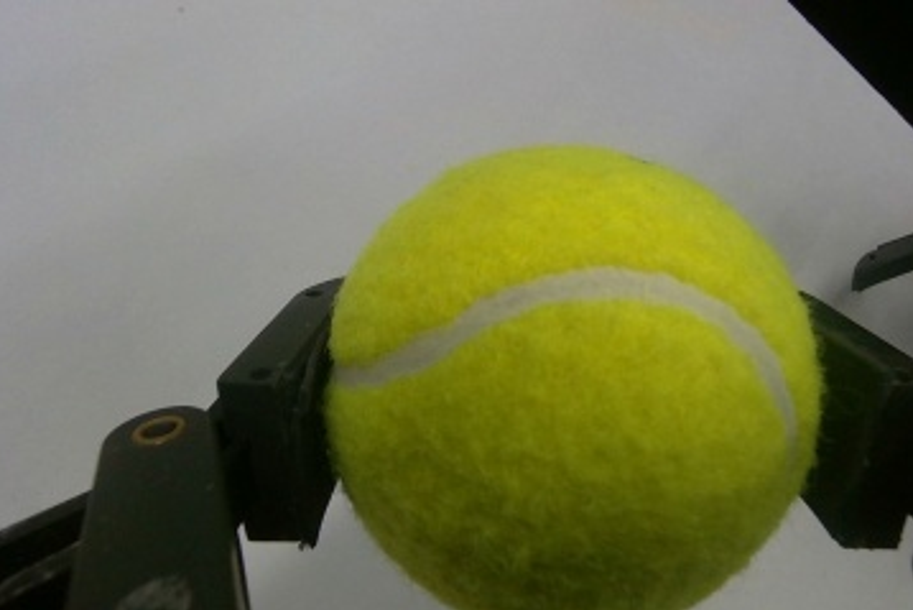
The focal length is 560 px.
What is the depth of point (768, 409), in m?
0.06
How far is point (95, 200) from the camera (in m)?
0.21
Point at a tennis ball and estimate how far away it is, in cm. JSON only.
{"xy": [575, 389], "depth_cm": 5.8}
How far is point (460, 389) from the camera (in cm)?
6.1
